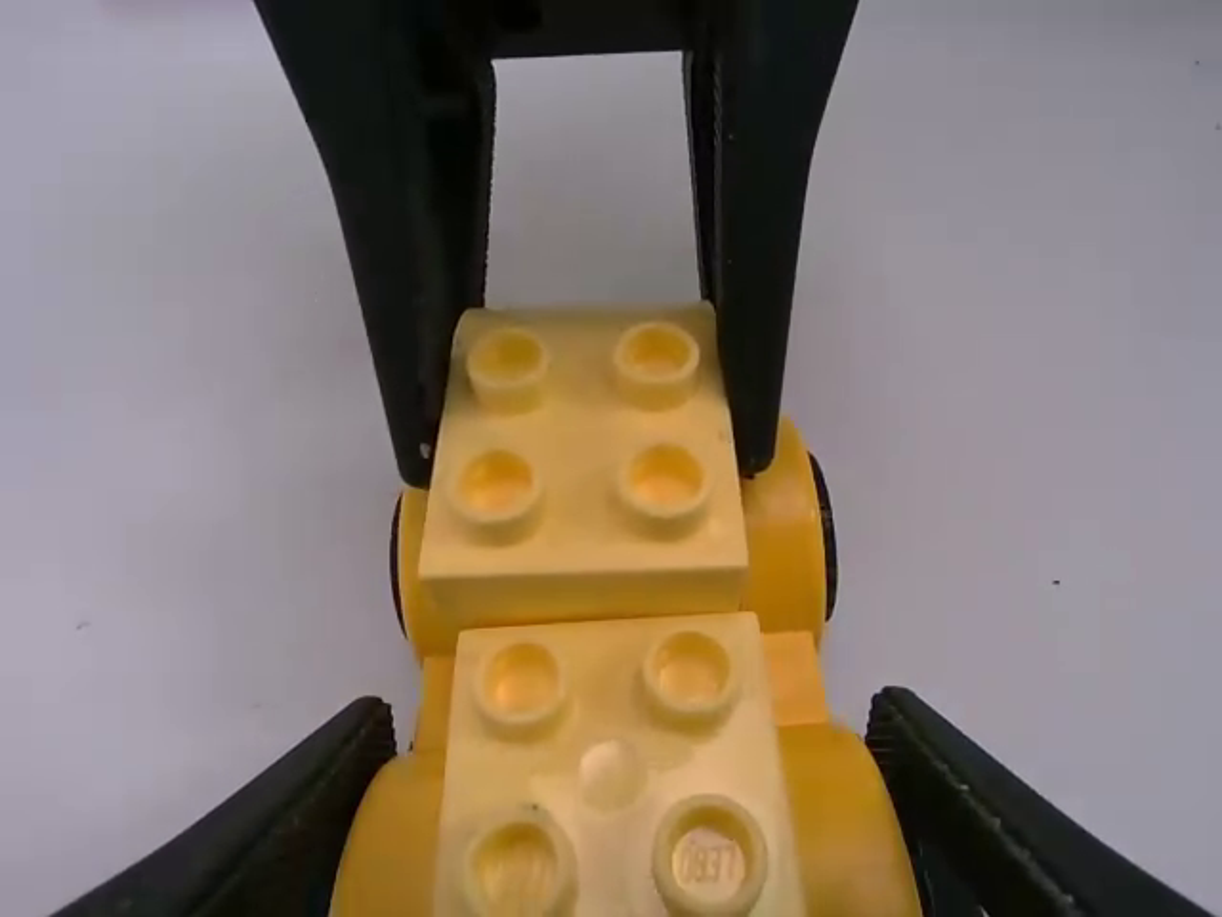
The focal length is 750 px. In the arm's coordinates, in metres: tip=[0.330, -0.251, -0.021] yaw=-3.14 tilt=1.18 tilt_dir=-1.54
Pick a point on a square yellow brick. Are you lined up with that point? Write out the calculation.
Square yellow brick: pixel (611, 767)
Spot straight below the gripper: (631, 736)
Gap right in the image: about 0.000 m
Gap up in the image: about -0.013 m
Image right, in the arm's axes = (cos(yaw), sin(yaw)) = (cos(-3.14), sin(-3.14)) = (-1.000, -0.002)
Image up, in the arm's axes = (-sin(yaw), cos(yaw)) = (0.002, -1.000)
Move = gap right * image right + gap up * image up = 0.000 * (-1.000, -0.002) + (-0.013) * (0.002, -1.000) = (0.000, 0.013) m
New position = tip + move = (0.330, -0.251) + (0.000, 0.013) = (0.330, -0.238) m
Length of the move = sqrt(0.000^2 + 0.013^2) = 0.013 m
Lined up (within 0.02 m)? 0.013 < 0.02, so yes
